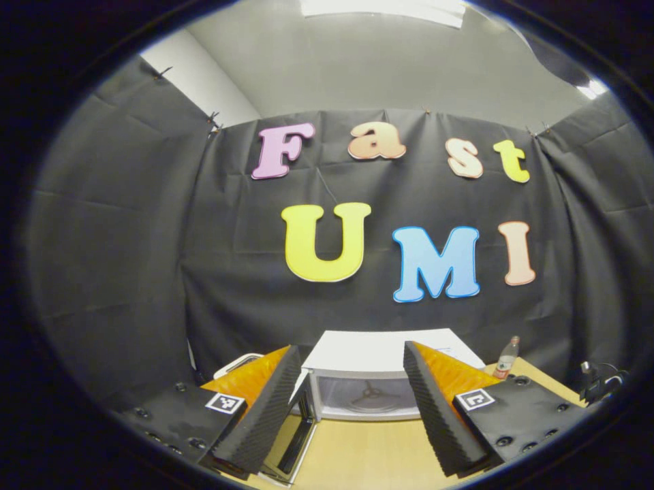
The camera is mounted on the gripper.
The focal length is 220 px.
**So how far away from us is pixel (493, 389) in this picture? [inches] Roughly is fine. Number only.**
2

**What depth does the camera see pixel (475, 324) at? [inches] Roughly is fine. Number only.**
26

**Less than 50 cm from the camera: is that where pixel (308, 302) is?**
no

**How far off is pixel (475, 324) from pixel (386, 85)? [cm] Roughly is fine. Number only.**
250

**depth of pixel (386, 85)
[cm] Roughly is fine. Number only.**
165

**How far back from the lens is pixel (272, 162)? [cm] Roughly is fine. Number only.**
95

